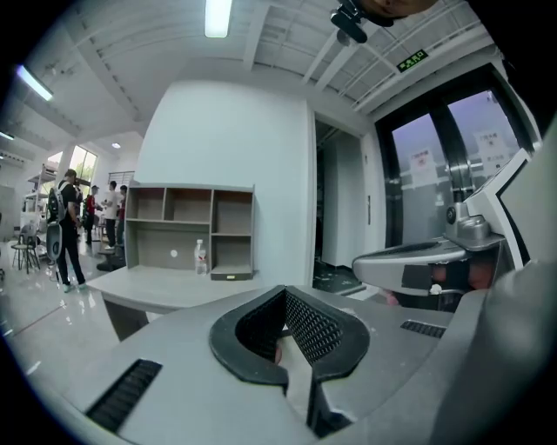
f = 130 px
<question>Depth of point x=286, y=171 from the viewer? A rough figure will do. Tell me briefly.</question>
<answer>The camera is 100 centimeters from point x=286, y=171.</answer>
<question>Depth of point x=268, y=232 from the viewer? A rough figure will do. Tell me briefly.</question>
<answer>The camera is 96 centimeters from point x=268, y=232.</answer>
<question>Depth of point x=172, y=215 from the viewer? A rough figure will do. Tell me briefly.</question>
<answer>The camera is 72 centimeters from point x=172, y=215.</answer>
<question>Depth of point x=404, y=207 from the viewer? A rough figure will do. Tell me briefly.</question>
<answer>The camera is 128 centimeters from point x=404, y=207.</answer>
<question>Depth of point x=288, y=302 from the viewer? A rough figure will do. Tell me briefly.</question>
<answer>The camera is 10 centimeters from point x=288, y=302.</answer>
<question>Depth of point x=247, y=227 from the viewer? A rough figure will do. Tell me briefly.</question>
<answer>The camera is 90 centimeters from point x=247, y=227.</answer>
